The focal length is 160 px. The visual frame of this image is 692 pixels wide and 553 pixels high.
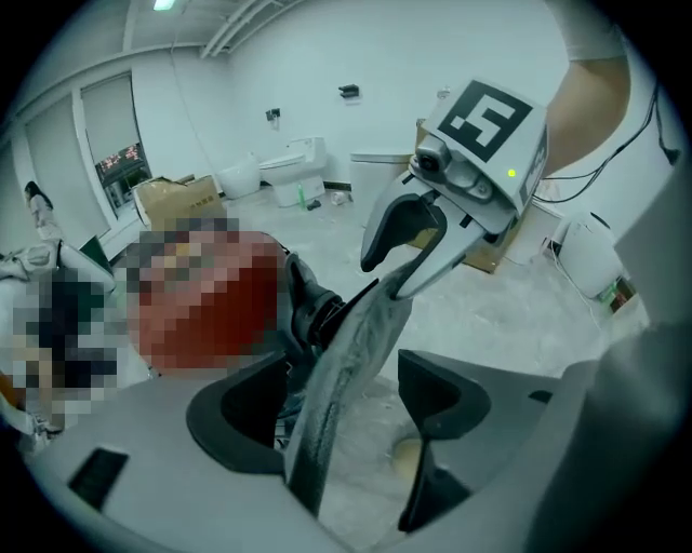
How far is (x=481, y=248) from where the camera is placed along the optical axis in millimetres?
677

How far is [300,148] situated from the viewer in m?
1.419

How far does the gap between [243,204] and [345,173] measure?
51.30 inches

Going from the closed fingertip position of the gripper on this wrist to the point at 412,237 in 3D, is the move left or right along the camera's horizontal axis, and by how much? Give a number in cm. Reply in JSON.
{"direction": "right", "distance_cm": 7.2}

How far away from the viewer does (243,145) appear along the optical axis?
2.078 m

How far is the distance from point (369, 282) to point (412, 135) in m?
1.438

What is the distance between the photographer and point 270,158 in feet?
6.694

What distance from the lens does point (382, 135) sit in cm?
125.9

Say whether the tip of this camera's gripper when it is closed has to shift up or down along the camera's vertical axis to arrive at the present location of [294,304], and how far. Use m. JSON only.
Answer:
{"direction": "up", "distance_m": 0.026}

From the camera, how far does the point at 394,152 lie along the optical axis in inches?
28.36

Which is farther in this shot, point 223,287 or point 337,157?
point 337,157

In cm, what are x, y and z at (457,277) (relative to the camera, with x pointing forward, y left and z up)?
(71.7, -56.3, -1.1)

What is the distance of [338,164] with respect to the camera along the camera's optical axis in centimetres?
166.7

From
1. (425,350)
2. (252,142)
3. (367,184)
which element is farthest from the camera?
(252,142)

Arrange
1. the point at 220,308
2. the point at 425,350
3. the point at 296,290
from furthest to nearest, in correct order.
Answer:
the point at 425,350
the point at 296,290
the point at 220,308

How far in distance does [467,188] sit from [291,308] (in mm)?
184

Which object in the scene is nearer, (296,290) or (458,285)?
(296,290)

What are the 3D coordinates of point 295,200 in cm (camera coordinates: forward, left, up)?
(153.4, 49.4, 75.6)

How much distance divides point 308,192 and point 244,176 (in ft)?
4.008

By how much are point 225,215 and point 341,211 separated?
1.342m

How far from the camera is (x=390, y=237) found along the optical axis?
0.166 metres

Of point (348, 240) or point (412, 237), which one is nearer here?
point (412, 237)

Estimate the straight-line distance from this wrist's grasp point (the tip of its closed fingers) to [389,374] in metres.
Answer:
0.442

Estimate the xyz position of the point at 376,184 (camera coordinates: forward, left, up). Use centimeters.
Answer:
(82.0, -17.7, 49.9)

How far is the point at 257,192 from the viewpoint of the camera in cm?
210.5

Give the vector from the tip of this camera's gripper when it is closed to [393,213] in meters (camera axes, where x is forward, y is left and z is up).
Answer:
(0.042, -0.040, 0.114)

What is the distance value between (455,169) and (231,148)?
3399 mm
